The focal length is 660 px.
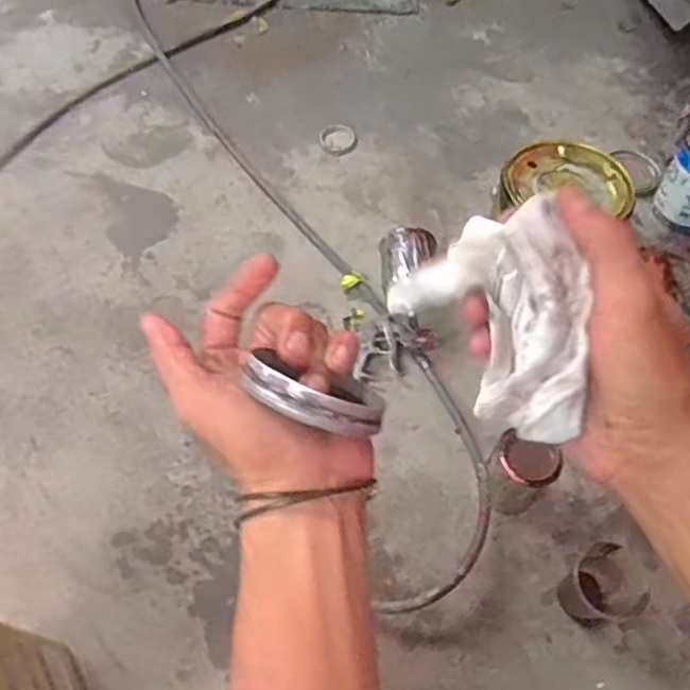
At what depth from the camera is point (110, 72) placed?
4.044ft

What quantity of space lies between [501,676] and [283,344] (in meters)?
0.563

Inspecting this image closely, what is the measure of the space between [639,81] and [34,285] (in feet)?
3.775

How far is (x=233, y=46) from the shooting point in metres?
1.288

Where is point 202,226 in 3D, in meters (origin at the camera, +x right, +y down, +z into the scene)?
(-0.227, -0.188, 1.040)

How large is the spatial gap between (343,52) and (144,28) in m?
0.401

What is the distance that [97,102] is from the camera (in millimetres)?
1177

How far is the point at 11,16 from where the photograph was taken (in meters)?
1.361

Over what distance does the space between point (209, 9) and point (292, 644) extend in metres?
1.402

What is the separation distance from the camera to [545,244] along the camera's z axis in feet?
1.003

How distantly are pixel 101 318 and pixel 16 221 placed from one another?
247mm

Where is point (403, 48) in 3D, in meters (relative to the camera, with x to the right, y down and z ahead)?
(0.119, -0.600, 1.325)

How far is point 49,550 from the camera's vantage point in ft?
2.507

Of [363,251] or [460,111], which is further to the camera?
[460,111]

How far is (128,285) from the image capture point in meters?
0.969

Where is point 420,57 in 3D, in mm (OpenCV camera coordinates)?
(152, -575, 1312)

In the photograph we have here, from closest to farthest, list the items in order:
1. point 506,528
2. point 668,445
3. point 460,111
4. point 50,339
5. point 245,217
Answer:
1. point 668,445
2. point 506,528
3. point 50,339
4. point 245,217
5. point 460,111

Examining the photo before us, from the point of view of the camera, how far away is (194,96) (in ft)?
3.931

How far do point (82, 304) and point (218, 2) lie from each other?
2.666 feet

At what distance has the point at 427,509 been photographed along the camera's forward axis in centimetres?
80.3

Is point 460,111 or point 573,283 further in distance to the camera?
point 460,111

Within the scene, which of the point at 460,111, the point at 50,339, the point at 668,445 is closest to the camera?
the point at 668,445

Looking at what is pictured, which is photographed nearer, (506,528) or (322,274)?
(506,528)
